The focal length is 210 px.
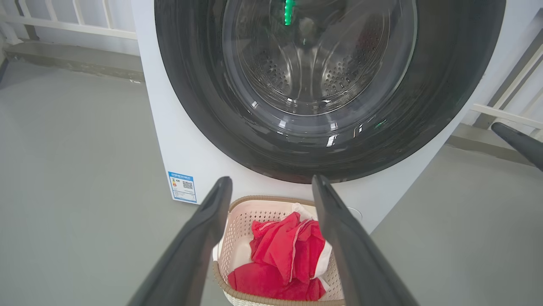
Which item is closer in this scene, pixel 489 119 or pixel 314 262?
pixel 314 262

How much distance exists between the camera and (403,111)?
1.245 ft

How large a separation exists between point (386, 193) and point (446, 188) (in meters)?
0.79

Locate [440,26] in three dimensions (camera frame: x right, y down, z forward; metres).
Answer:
(0.253, -0.203, 0.296)

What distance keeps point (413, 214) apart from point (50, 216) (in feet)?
3.84

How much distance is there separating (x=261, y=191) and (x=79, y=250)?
0.45 m

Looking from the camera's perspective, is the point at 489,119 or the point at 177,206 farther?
the point at 489,119

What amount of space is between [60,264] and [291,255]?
0.51m

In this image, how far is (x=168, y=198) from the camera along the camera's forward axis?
0.62 meters

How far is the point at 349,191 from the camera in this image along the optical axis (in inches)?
20.41

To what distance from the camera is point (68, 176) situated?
1.941ft

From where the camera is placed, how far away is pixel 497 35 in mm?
260

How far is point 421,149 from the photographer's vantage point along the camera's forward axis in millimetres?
412

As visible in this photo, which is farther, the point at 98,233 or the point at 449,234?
the point at 449,234

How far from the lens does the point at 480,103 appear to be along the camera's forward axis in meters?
1.12

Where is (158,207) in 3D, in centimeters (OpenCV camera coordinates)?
(-32.5, 13.3, 58.8)

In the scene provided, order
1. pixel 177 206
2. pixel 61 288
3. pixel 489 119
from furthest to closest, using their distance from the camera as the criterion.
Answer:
pixel 489 119 → pixel 177 206 → pixel 61 288

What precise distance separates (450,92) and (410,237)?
1.905 feet

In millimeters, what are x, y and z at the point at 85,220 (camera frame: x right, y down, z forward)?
(-481, 152, 514)

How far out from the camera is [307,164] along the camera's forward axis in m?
0.44

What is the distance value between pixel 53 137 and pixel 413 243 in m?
1.31

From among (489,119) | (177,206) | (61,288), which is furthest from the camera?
(489,119)

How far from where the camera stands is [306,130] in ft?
1.47
